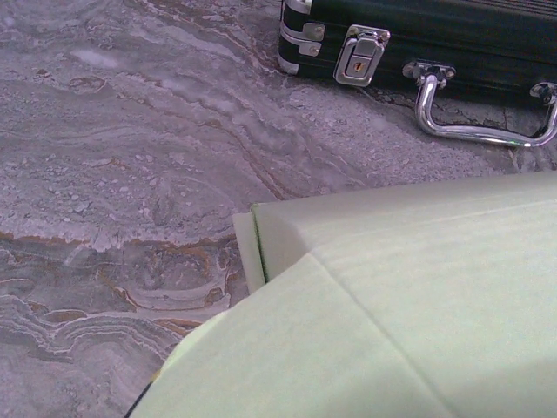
Measure the straight-line distance from pixel <85, 245> to the metal handle seen at <475, 131>. Tell me briefly.
My estimate is 9.8 inches.

Measure the straight-line distance from pixel <94, 206> to pixel <210, 262>. Tell me briefly.
My estimate is 2.7 inches.

Measure the straight-line distance from pixel <493, 126> to pixel <97, 185>. Tell me briefly.
My estimate is 10.2 inches.

Measure the straight-line distance from pixel <224, 101> to pixel <517, 139>. Tell me briefly.
My estimate is 8.1 inches.

Which one is more in the foreground, pixel <94, 206> or pixel <493, 126>? Tell me briefly.
Going with pixel <94, 206>.

